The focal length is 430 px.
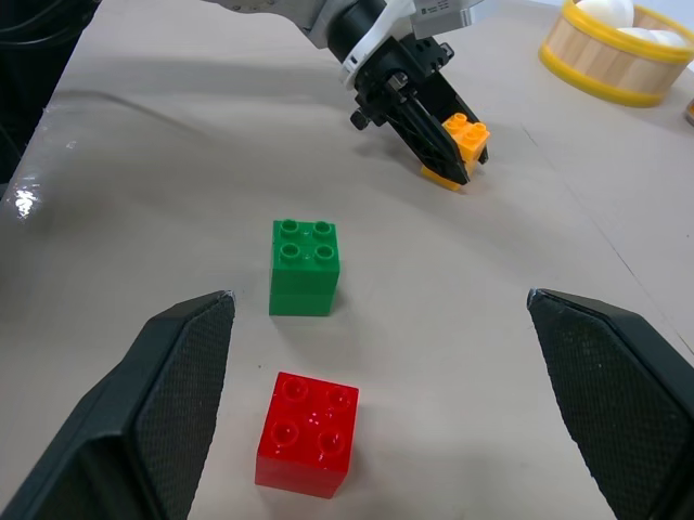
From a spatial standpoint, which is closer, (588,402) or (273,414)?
(588,402)

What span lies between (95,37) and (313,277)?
0.324 m

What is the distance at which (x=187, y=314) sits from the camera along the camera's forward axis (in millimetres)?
79

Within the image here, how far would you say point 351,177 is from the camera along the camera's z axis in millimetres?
296

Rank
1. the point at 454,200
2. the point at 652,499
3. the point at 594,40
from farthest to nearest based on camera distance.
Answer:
the point at 594,40
the point at 454,200
the point at 652,499

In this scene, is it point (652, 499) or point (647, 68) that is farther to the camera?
point (647, 68)

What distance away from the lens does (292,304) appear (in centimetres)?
20.9

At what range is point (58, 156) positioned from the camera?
0.262m

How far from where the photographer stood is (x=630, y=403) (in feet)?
0.222

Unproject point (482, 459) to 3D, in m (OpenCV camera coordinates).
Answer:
(0.059, 0.085, 0.180)

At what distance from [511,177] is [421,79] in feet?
0.365

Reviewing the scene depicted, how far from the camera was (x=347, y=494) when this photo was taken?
166mm

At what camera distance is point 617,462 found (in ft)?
0.231

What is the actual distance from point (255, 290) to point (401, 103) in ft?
0.529

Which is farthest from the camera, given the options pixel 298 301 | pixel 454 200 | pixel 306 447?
pixel 454 200

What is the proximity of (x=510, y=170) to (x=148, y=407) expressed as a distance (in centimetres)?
33.6

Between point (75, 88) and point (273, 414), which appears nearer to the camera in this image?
point (273, 414)

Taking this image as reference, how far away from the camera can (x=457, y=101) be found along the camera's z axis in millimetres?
320

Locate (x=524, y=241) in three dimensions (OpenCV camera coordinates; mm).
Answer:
(122, -13, 289)

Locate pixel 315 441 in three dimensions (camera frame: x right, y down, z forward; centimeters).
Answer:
(-1.0, 6.2, 14.4)

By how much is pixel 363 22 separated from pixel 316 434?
0.847 feet

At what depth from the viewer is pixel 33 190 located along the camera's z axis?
24.2 cm

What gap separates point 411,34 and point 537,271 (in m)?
0.175
